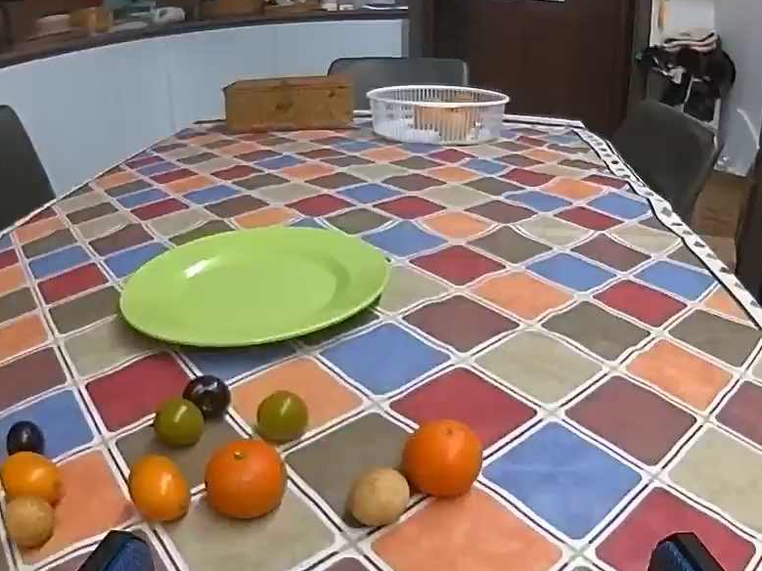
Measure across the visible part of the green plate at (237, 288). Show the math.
Actual size: about 22.0 cm
Edges: (120, 301), (389, 271)
Apparent size = sqrt((389 - 120)^2 + (301 - 271)^2) = 271 px
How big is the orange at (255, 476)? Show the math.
Actual size: about 3.9 cm
Edges: (206, 487), (284, 471)
Apparent size = sqrt((284 - 206)^2 + (487 - 471)^2) = 80 px
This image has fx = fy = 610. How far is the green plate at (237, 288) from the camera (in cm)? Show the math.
Depth = focal length * actual size / apparent size = 610 * 22.0 / 271 = 49.5 cm
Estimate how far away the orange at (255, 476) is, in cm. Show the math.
Depth = focal length * actual size / apparent size = 610 * 3.9 / 80 = 29.7 cm
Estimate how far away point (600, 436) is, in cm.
34.3
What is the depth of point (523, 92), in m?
2.427
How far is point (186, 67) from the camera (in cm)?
200.4
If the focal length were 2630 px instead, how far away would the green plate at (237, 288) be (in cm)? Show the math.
Depth = focal length * actual size / apparent size = 2630 * 22.0 / 271 = 213.5 cm
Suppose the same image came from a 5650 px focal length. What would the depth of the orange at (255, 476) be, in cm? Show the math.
Depth = focal length * actual size / apparent size = 5650 * 3.9 / 80 = 275.4 cm
